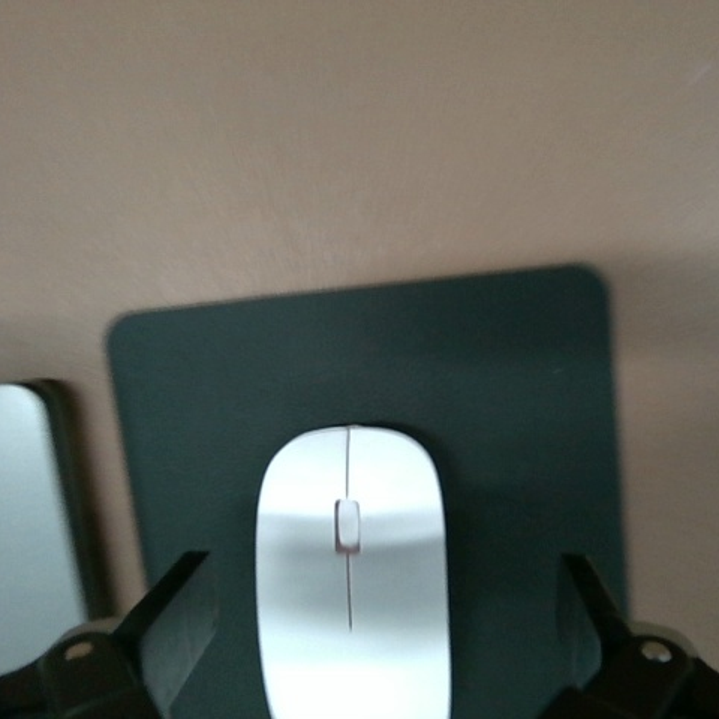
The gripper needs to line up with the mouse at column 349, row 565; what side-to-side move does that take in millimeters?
Left: 10 millimetres
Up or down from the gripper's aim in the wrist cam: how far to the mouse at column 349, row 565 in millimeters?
Up: 6 millimetres
